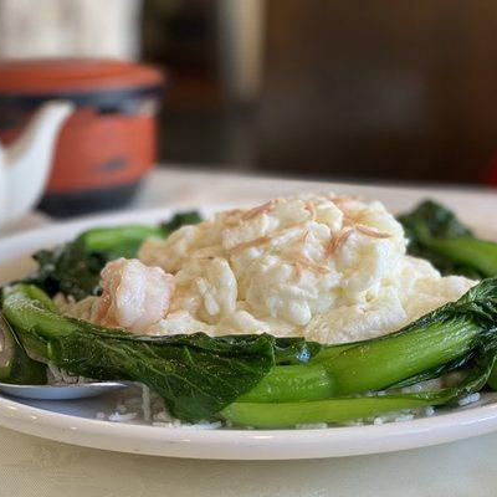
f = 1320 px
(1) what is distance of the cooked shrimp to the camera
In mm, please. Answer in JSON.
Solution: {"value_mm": 561}
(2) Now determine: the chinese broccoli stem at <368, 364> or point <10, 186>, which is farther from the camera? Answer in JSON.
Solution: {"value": "point <10, 186>"}
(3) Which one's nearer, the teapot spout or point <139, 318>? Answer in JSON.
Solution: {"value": "point <139, 318>"}
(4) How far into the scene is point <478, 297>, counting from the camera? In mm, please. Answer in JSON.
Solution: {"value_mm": 570}
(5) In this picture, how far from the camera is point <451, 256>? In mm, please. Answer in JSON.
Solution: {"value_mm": 701}
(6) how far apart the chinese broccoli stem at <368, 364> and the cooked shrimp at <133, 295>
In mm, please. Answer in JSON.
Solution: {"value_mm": 106}
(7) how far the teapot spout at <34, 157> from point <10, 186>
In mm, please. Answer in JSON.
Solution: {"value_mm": 24}
